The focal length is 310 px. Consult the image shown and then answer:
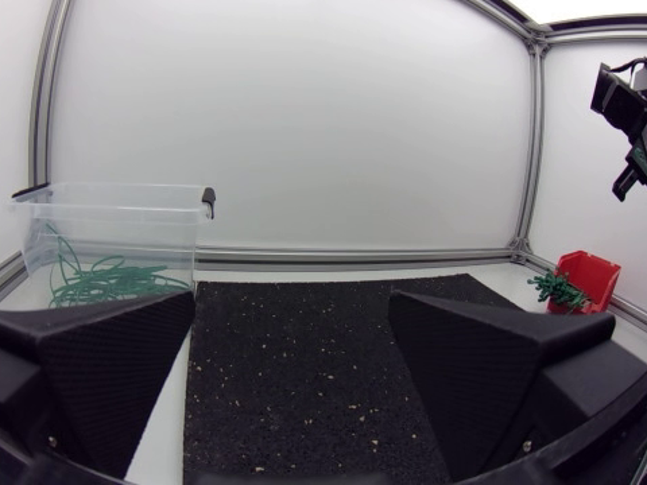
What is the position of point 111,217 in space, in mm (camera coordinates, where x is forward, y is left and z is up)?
(263, 221, 23)

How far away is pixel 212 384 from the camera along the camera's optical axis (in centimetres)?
27.6

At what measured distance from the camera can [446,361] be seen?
7.2cm

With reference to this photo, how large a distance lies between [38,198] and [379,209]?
0.69 m

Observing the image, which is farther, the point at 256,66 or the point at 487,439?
the point at 256,66

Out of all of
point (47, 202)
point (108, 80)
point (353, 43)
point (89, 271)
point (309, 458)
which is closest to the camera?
point (309, 458)

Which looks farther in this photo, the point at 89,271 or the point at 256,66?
the point at 256,66

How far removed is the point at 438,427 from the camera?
71 millimetres

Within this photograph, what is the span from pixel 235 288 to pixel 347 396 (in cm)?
27.8

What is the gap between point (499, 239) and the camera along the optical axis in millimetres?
894

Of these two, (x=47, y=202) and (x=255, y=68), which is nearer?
(x=47, y=202)

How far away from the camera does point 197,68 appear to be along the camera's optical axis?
1.611 ft

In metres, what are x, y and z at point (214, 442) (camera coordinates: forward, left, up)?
(0.208, 0.086, -0.173)

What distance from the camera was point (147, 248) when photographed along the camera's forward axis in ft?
0.97

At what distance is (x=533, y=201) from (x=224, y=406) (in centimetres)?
103.6

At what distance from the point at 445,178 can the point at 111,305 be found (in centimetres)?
80.3

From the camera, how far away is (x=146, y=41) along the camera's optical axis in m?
0.43

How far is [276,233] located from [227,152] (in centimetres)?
20.2

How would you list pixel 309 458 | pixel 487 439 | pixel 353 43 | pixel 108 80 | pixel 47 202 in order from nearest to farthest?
1. pixel 487 439
2. pixel 309 458
3. pixel 47 202
4. pixel 108 80
5. pixel 353 43

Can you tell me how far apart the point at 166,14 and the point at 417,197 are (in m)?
0.72

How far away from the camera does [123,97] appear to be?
0.46 meters

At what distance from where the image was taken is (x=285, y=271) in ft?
2.05

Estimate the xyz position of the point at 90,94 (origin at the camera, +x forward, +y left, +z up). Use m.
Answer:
(0.430, 0.464, 0.294)
